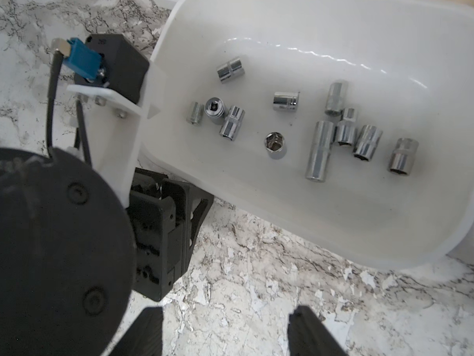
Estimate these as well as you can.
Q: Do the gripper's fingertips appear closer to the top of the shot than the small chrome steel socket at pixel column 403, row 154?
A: No.
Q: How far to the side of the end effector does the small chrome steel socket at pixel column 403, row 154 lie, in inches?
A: It's 5.6 inches to the right.
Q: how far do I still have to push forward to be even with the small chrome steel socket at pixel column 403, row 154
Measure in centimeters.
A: 12.6 centimeters along the approach axis.
